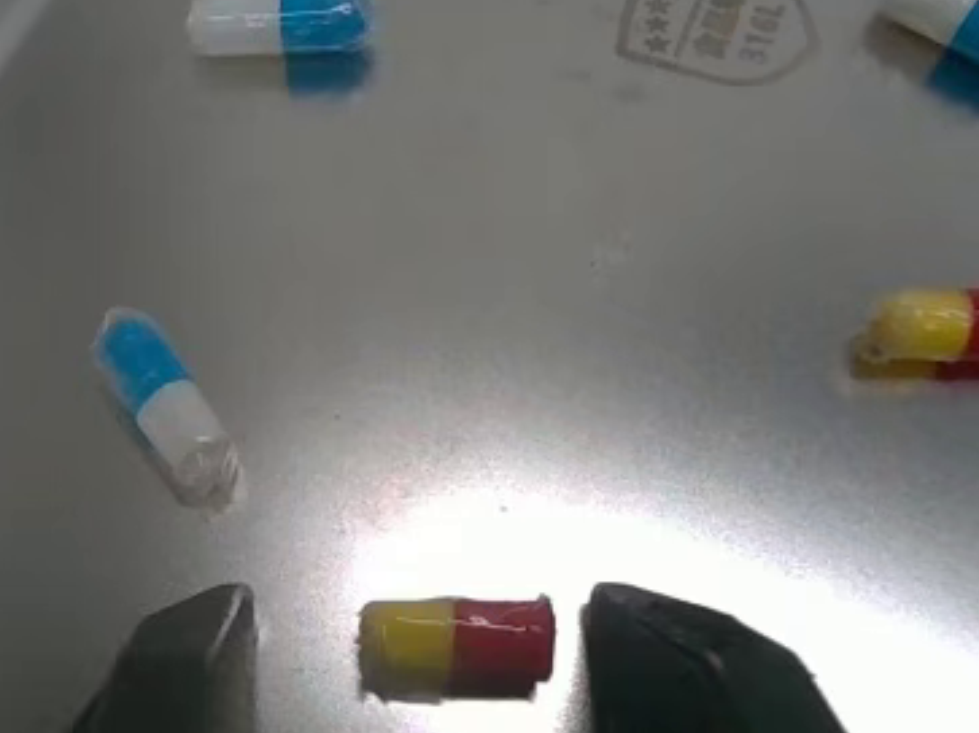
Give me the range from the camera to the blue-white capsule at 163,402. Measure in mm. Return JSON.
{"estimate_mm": 108}
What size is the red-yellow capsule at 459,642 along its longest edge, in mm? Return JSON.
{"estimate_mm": 19}
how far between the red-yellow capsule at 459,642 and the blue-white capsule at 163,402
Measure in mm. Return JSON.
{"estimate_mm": 39}
